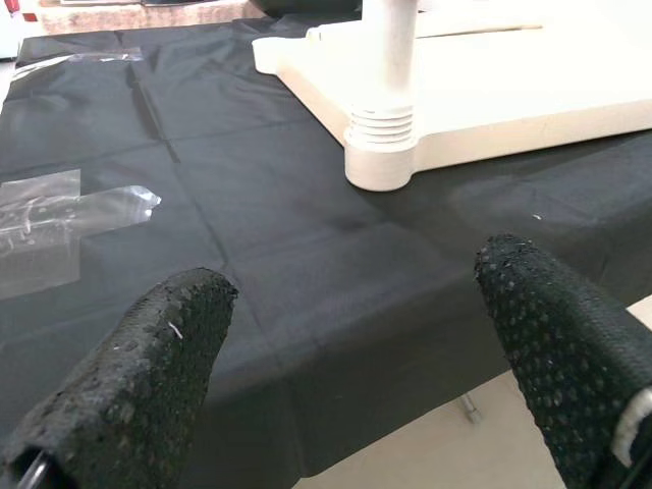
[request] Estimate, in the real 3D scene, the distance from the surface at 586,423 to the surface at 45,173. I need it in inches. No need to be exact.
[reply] 15 inches
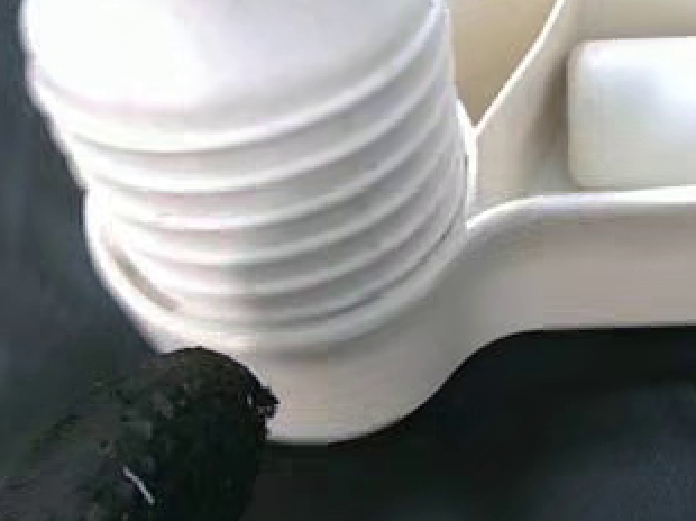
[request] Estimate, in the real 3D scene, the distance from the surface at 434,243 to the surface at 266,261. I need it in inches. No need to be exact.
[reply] 1 inch
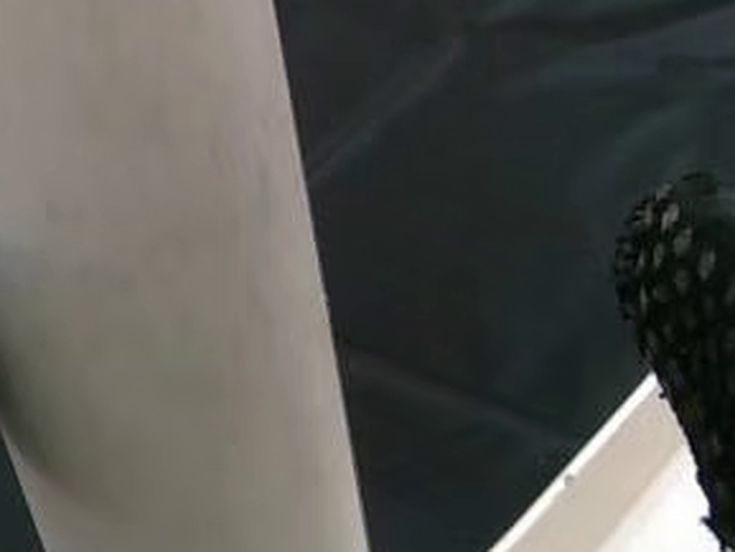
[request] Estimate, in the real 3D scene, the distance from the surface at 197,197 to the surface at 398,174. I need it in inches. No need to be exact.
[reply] 12 inches
